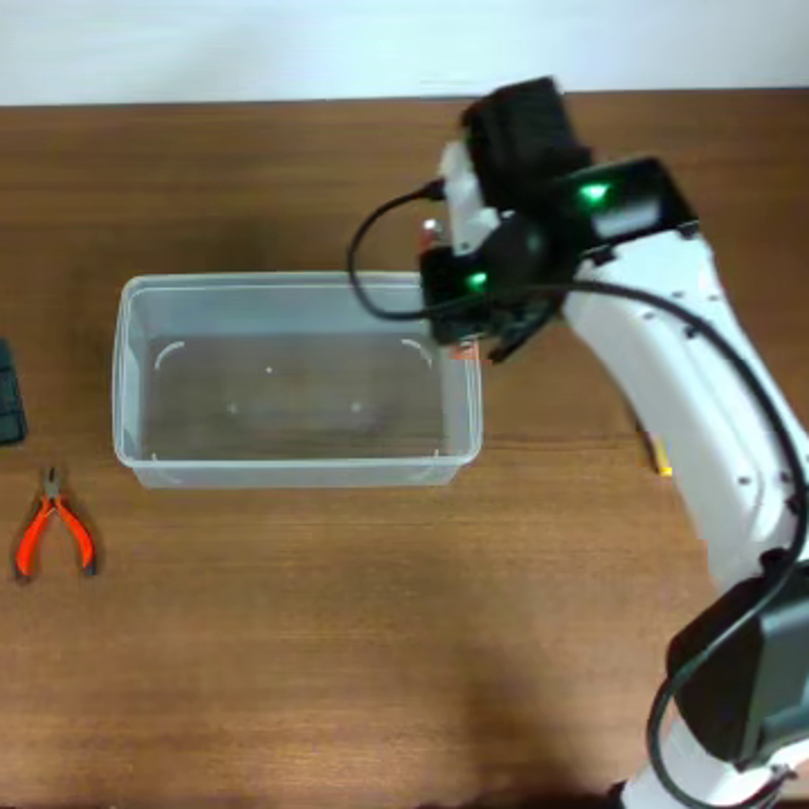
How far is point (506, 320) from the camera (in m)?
0.701
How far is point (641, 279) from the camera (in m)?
0.512
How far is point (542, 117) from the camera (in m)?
0.601
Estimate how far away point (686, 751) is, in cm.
58.1
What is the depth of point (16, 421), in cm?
63.4
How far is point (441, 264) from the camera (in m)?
0.712
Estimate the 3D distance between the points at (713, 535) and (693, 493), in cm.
2.4
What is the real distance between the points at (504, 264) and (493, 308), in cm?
5.6
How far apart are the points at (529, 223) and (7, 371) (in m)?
0.320
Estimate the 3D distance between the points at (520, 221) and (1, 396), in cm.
32.4
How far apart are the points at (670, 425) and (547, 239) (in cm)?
11.8
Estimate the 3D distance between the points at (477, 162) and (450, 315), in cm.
11.6
